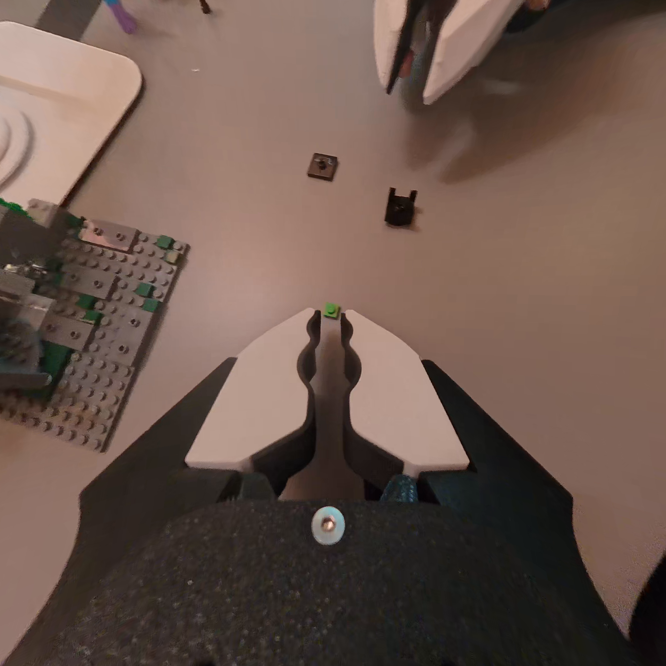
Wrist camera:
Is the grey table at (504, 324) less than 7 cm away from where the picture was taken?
no
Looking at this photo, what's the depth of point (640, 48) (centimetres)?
~18.5 cm
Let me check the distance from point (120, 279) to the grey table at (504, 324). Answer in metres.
~0.228 m
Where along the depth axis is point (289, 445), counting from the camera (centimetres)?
~6.8 cm
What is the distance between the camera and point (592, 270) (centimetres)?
~15.7 cm
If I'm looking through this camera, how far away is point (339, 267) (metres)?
~0.168 m
